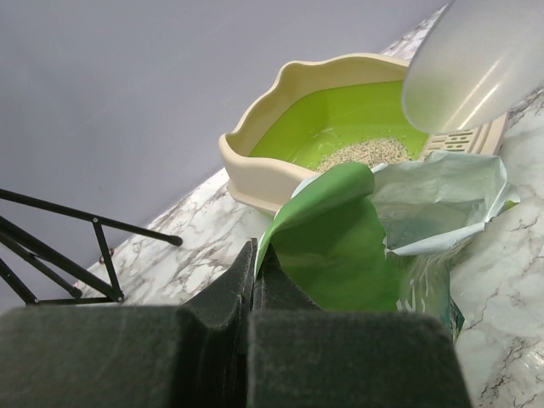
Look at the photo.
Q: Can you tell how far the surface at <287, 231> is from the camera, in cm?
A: Roughly 13.7 centimetres
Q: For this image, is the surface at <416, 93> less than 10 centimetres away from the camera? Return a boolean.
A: False
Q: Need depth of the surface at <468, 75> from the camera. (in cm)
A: Roughly 16.6 centimetres
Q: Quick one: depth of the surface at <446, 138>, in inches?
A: Roughly 14.7 inches
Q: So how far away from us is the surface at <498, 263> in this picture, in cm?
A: Roughly 34.8 centimetres
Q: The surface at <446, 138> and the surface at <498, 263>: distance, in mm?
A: Roughly 145 millimetres
